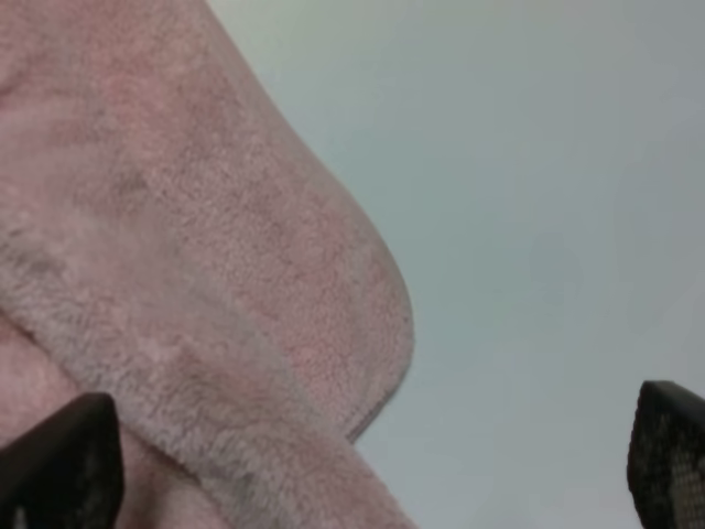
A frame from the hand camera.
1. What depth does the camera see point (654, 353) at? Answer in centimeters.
around 26.9 centimeters
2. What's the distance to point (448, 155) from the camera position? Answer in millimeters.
around 250 millimeters
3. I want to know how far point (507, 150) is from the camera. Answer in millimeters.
around 257 millimeters
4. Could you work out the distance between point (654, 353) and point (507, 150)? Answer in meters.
around 0.100 meters
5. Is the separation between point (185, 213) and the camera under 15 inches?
yes
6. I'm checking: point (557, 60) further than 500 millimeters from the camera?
no
